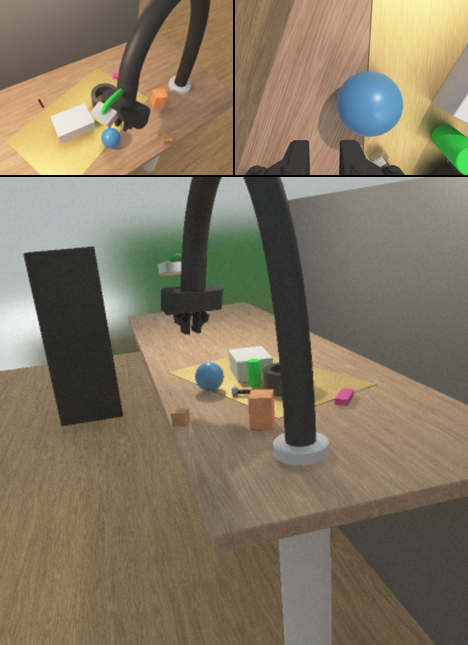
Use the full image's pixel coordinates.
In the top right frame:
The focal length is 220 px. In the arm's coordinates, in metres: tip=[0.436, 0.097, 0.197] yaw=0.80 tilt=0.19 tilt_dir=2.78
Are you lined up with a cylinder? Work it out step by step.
Cylinder: pixel (457, 149)
Where the gripper would land: (333, 97)
Error right in the image ≈ 0.120 m
Error up in the image ≈ -0.036 m
Image right, in the arm's axes = (cos(yaw), sin(yaw)) = (cos(0.80), sin(0.80)) = (0.697, 0.717)
Image up, in the arm's axes = (-sin(yaw), cos(yaw)) = (-0.717, 0.697)
Move = error right × image right + error up × image up = 0.120 × (0.697, 0.717) + (-0.036) × (-0.717, 0.697) = (0.109, 0.061) m
Target = tip + move = (0.436, 0.097) + (0.109, 0.061) = (0.545, 0.158) m
Length of the move = √(0.109² + 0.061²) = 0.125 m
Lined up (within 0.02 m)? 0.125 ≥ 0.02, so no
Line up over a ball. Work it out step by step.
Ball: pixel (370, 103)
Where the gripper would land: (333, 97)
Error right in the image ≈ 0.035 m
Error up in the image ≈ 0.012 m (as if seen from straight overhead; perspective puts the point's pixel below the landing spot)
Image right, in the arm's axes = (cos(yaw), sin(yaw)) = (cos(0.80), sin(0.80)) = (0.697, 0.717)
Image up, in the arm's axes = (-sin(yaw), cos(yaw)) = (-0.717, 0.697)
Move = error right × image right + error up × image up = 0.035 × (0.697, 0.717) + 0.012 × (-0.717, 0.697) = (0.016, 0.033) m
Target = tip + move = (0.436, 0.097) + (0.016, 0.033) = (0.452, 0.130) m
Length of the move = √(0.016² + 0.033²) = 0.037 m
Already lined up (within 0.02 m)? 0.037 ≥ 0.02, so no
